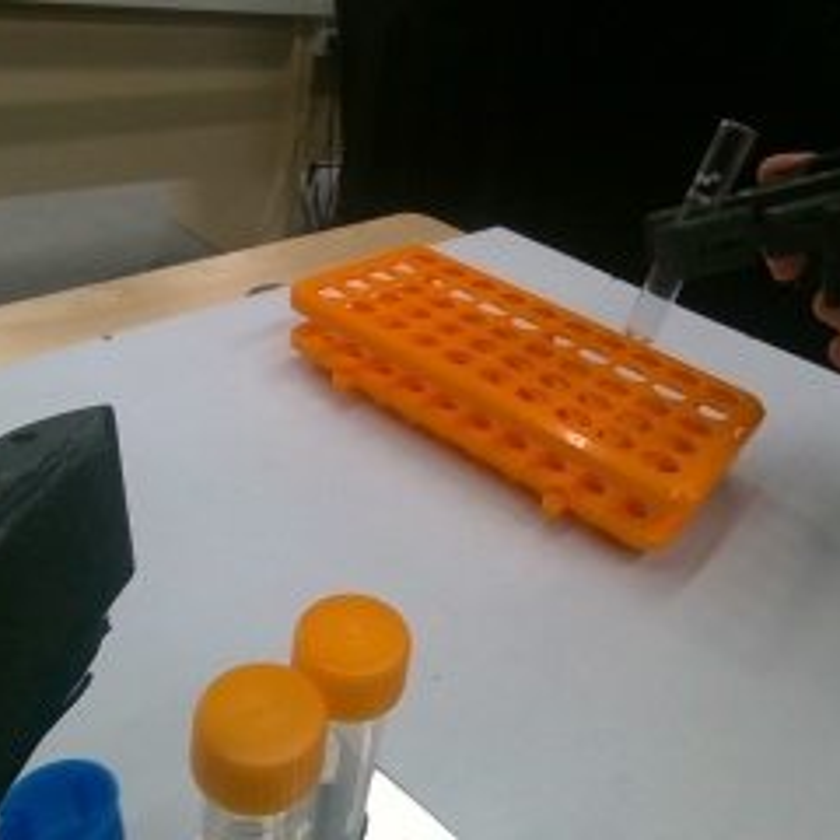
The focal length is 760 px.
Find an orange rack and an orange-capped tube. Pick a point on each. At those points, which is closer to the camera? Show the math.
Orange rack: at (582, 411), depth: about 36.4 cm
Orange-capped tube: at (260, 740), depth: about 11.3 cm
Compare the depths: 11.3 < 36.4
Answer: orange-capped tube
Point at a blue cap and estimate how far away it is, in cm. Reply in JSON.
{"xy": [57, 806], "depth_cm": 20.7}
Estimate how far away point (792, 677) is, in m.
0.310
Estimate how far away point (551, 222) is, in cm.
139.4
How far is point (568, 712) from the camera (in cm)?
28.1
